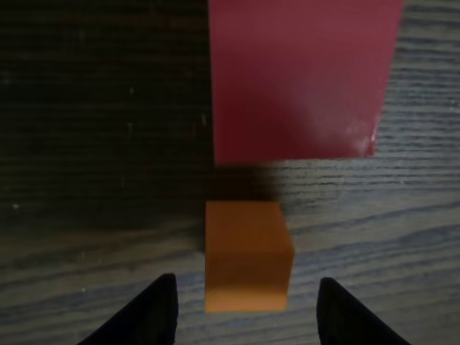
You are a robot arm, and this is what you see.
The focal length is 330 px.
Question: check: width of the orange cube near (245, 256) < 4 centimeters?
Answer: Yes.

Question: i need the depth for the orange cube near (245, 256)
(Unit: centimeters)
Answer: 8.9

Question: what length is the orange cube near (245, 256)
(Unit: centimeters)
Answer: 3.5

